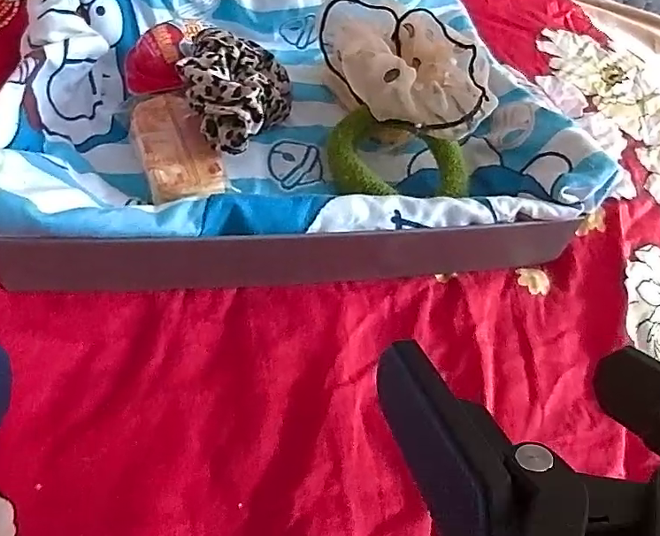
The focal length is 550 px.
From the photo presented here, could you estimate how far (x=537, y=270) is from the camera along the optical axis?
296mm

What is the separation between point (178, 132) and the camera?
25.7cm

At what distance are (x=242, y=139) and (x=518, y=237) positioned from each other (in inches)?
5.75

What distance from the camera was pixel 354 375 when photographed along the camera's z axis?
0.760 ft

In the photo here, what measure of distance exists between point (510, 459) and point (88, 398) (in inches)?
6.85

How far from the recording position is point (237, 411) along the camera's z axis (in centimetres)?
21.4

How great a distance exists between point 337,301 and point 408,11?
164 mm

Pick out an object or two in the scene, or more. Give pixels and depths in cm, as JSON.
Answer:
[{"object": "orange packet", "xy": [178, 164], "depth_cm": 24.4}, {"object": "grey tray", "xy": [280, 261], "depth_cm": 24.0}, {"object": "red clip", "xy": [153, 59], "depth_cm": 28.5}, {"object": "red bedspread", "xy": [209, 478], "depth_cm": 19.6}, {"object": "leopard-print scrunchie", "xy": [231, 88], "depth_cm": 22.7}, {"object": "blue-and-white cartoon cloth", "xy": [76, 53], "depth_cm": 24.9}]

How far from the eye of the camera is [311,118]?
327mm

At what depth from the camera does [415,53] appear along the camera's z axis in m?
0.286

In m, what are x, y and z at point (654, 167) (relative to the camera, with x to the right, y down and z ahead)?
(0.261, -0.066, 0.372)

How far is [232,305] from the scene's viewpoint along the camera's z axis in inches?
9.60

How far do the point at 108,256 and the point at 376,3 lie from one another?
20.7 cm

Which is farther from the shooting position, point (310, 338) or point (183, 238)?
point (310, 338)

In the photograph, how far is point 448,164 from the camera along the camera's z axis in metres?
0.278

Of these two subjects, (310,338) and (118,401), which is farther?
(310,338)

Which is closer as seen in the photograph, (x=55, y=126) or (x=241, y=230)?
(x=241, y=230)

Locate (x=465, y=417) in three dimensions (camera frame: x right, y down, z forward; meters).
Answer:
(0.025, 0.027, 0.095)
